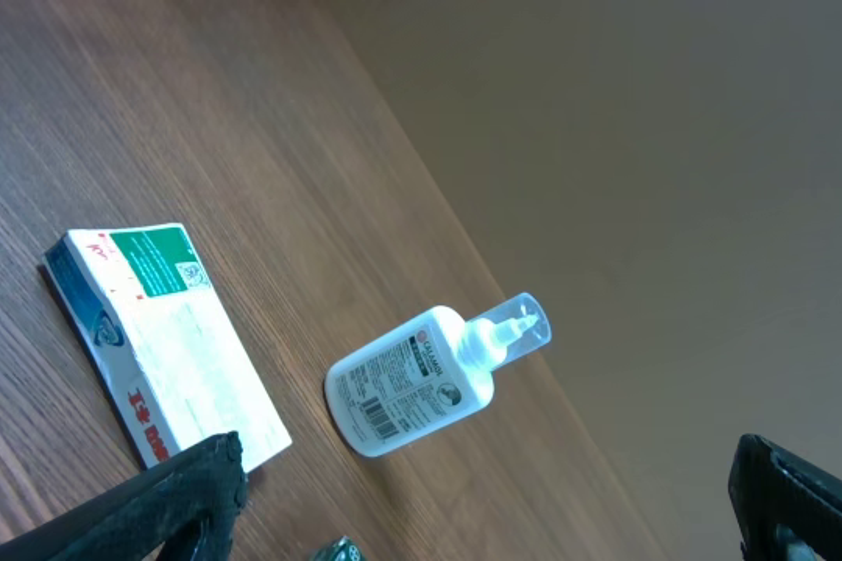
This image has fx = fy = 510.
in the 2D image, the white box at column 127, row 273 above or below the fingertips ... above
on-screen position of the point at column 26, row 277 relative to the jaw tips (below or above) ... above
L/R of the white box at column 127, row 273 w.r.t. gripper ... left
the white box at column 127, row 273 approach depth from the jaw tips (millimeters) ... 118
